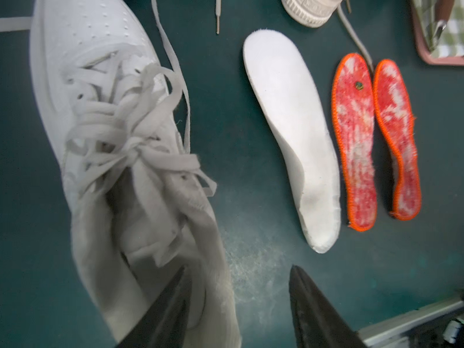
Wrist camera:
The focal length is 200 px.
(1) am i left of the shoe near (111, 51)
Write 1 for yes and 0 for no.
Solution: 0
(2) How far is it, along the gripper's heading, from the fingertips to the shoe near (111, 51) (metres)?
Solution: 0.10 m
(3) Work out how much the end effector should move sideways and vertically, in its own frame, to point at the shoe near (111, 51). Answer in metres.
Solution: 0.10 m left and 0.10 m up
